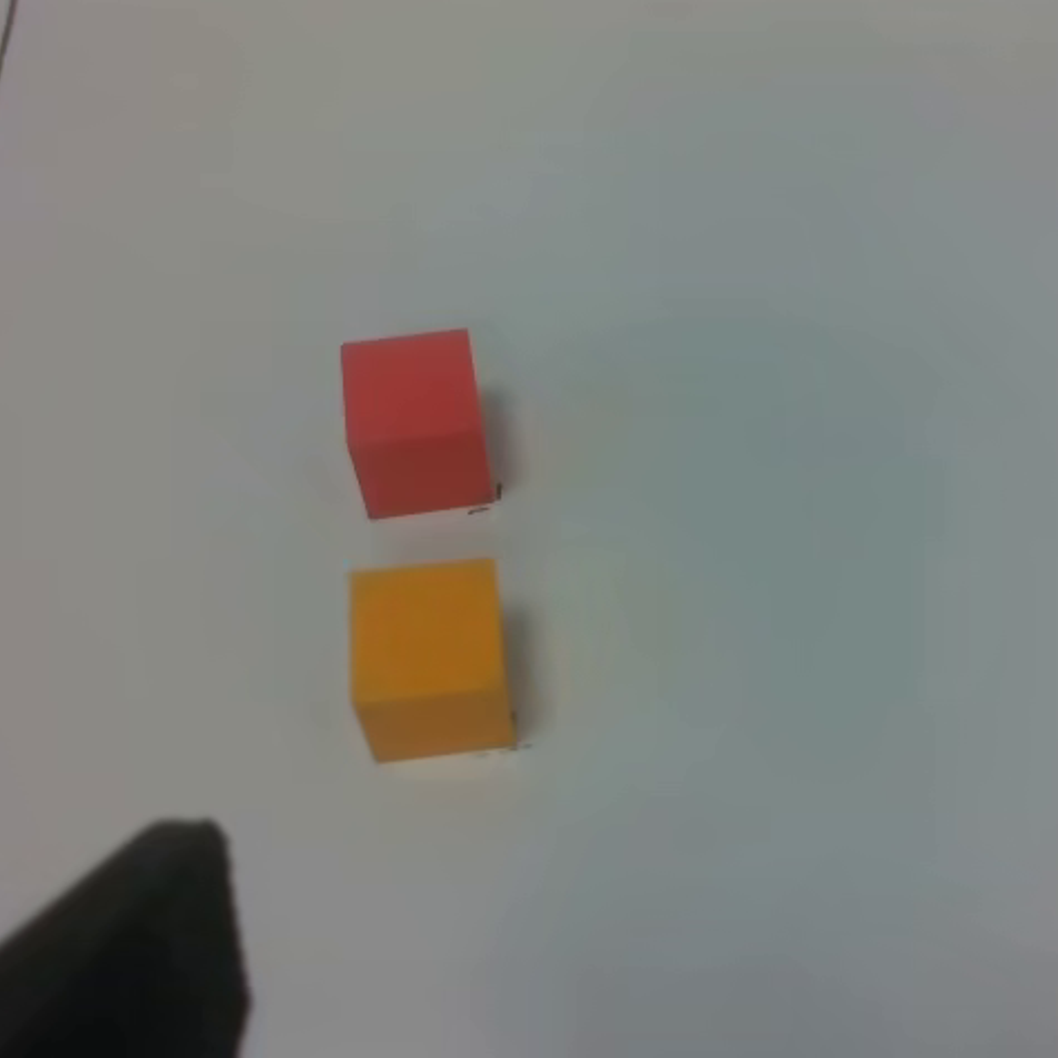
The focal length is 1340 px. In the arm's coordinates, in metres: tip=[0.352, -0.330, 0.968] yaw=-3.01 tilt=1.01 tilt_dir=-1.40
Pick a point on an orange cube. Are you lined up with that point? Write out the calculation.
Orange cube: pixel (430, 653)
Where the gripper would land if it went straight down: below the image
Gap right in the image ≈ -0.068 m
Gap up in the image ≈ 0.135 m
Image right, in the arm's axes = (cos(yaw), sin(yaw)) = (cos(-3.01), sin(-3.01)) = (-0.991, -0.131)
Image up, in the arm's axes = (-sin(yaw), cos(yaw)) = (0.131, -0.991)
Move = gap right × image right + gap up × image up = -0.068 × (-0.991, -0.131) + 0.135 × (0.131, -0.991) = (0.085, -0.125) m
Goal = tip + move = (0.352, -0.330) + (0.085, -0.125) = (0.437, -0.455) m
Length of the move = √(0.085² + (-0.125)²) = 0.151 m
Lined up (within 0.02 m)? 0.151 ≥ 0.02, so no
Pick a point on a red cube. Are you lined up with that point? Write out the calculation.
Red cube: pixel (410, 419)
Where the gripper would land if it went straight down: below the image
Gap right in the image ≈ -0.080 m
Gap up in the image ≈ 0.214 m
Image right, in the arm's axes = (cos(yaw), sin(yaw)) = (cos(-3.01), sin(-3.01)) = (-0.991, -0.131)
Image up, in the arm's axes = (-sin(yaw), cos(yaw)) = (0.131, -0.991)
Move = gap right × image right + gap up × image up = -0.080 × (-0.991, -0.131) + 0.214 × (0.131, -0.991) = (0.107, -0.202) m
Goal = tip + move = (0.352, -0.330) + (0.107, -0.202) = (0.459, -0.532) m
Length of the move = √(0.107² + (-0.202)²) = 0.229 m
Lined up (within 0.02 m)? 0.229 ≥ 0.02, so no
